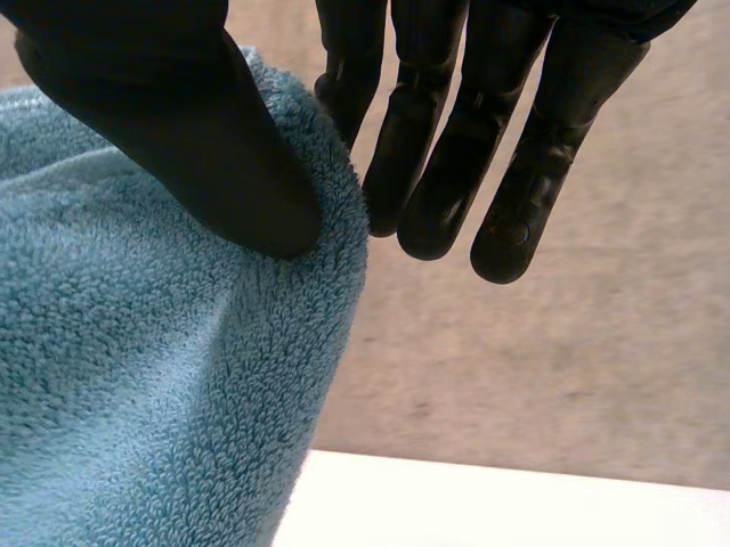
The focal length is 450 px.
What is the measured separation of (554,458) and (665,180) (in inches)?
15.27

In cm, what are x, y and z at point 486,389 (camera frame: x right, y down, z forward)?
(17.1, 16.3, 61.1)

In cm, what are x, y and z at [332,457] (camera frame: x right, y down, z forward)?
(-4.0, 26.6, 63.4)

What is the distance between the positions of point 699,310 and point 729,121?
0.769 feet

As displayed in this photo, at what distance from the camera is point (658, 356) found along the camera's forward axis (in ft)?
1.870

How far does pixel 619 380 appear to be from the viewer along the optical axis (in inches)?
22.83

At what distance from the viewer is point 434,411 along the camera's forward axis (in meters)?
0.626

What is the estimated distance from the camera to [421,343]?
624 mm

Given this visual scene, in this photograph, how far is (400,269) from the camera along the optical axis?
624 mm

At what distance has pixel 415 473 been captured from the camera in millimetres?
593

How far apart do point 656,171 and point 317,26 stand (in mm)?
492

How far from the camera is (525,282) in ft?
1.954

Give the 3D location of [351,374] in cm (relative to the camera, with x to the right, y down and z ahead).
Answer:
(-1.3, 15.0, 64.5)

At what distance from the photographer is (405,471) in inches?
23.58

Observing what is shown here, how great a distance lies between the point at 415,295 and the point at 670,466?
0.393 meters

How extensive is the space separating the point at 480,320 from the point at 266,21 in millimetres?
525

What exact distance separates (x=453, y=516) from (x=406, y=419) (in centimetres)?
15.1

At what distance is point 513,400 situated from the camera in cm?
60.5
